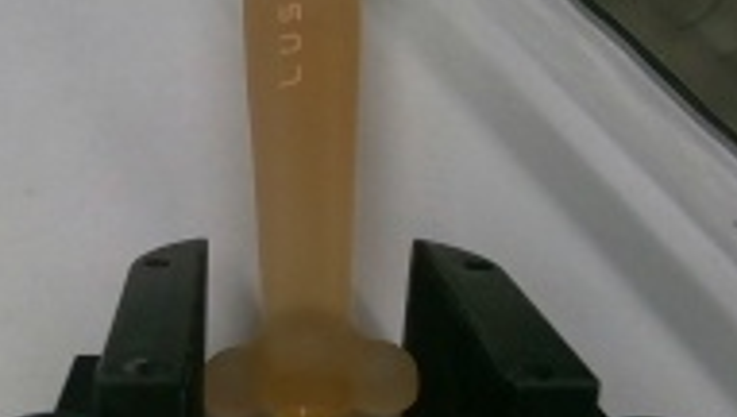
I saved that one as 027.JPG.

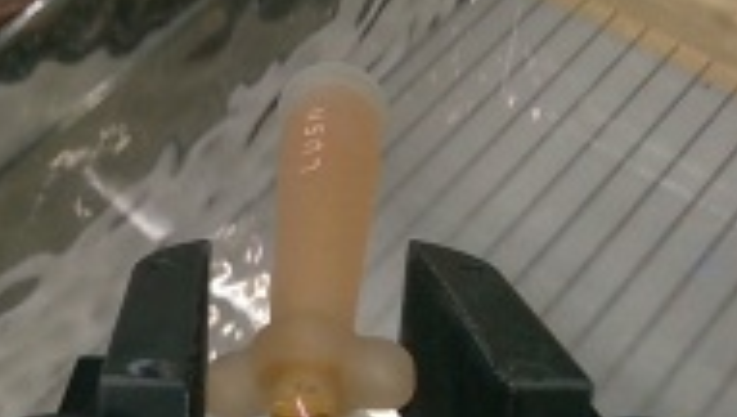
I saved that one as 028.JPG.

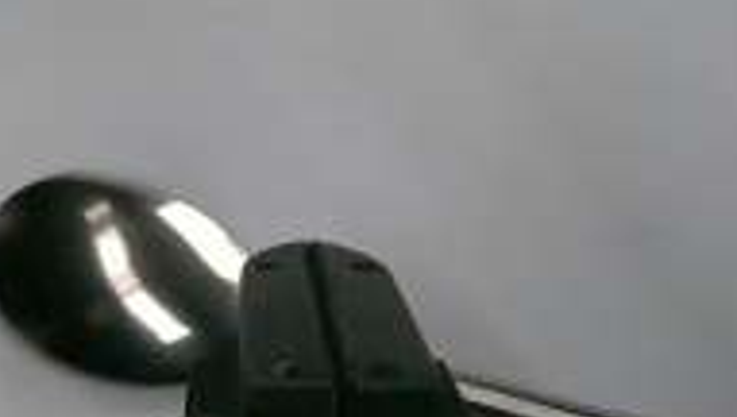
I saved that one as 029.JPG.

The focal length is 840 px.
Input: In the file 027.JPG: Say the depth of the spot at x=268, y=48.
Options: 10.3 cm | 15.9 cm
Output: 10.3 cm
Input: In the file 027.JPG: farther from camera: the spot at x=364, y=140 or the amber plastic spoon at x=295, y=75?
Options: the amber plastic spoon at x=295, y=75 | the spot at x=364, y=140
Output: the spot at x=364, y=140
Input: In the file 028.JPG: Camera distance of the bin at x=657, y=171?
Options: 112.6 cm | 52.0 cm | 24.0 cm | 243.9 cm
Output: 24.0 cm
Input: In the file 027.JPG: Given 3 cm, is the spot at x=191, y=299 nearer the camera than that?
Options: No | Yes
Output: No
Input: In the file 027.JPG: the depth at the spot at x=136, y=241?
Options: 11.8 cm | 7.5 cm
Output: 11.8 cm
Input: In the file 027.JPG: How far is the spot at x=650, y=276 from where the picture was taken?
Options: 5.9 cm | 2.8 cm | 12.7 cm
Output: 12.7 cm
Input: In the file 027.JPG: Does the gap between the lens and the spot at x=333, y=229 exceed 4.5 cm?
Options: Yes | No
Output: Yes
